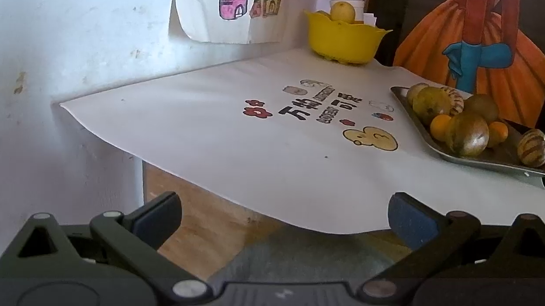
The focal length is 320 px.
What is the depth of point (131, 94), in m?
0.30
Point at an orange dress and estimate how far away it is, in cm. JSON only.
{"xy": [465, 17], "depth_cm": 92.3}
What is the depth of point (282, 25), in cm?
69.0
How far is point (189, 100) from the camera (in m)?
0.33
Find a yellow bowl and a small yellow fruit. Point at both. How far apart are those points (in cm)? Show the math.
Yellow bowl: at (348, 42), depth ~ 70.1 cm
Small yellow fruit: at (341, 11), depth ~ 66.1 cm
Gap across the image ~ 6.4 cm
Depth gap = 70.1 - 66.1 = 4.0 cm
Distance = sqrt(gap across the image**2 + depth gap**2) = sqrt(6.4**2 + 4.0**2) = 7.5 cm
